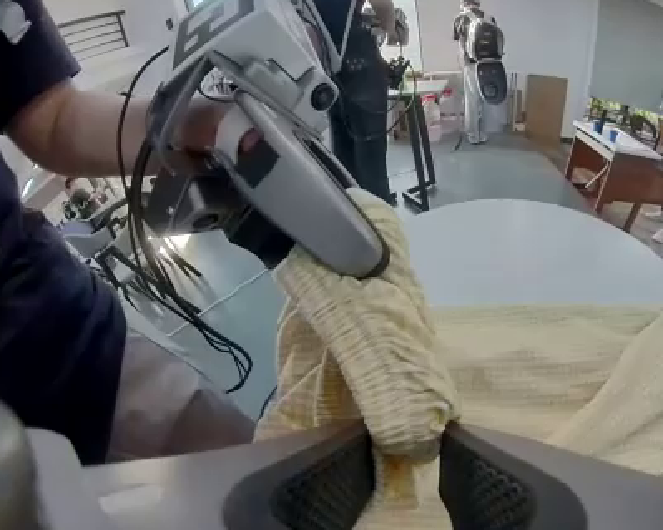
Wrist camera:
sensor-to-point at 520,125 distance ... 272.2 cm
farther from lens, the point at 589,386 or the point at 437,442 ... the point at 589,386
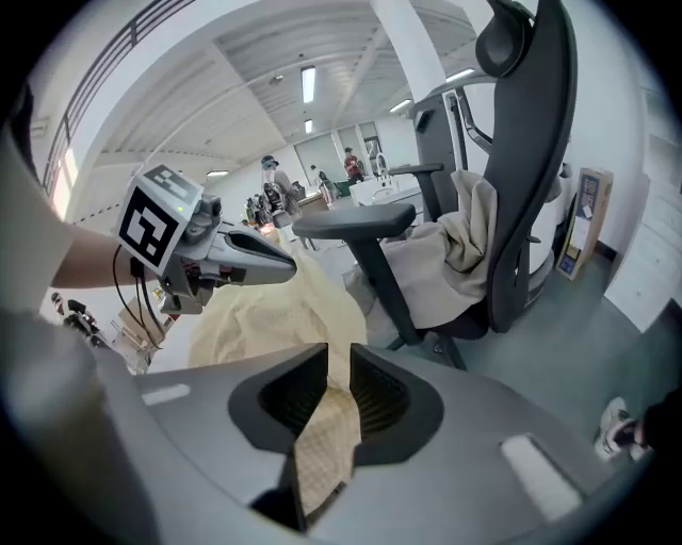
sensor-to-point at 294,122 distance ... 347.2 cm
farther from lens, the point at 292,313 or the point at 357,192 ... the point at 357,192
